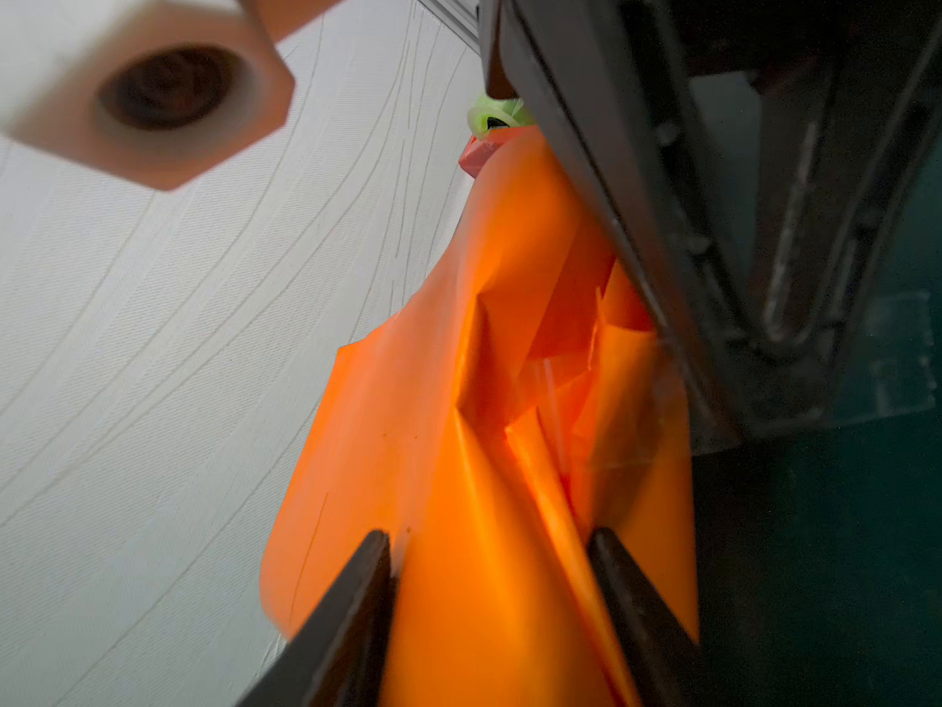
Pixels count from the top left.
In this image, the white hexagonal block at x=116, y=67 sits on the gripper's left.
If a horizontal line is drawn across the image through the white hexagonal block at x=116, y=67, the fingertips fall below it.
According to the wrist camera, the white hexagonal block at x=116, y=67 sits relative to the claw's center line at 91 millimeters up.
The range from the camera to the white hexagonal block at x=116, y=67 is 46 millimeters.
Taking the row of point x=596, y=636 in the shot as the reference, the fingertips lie above it.
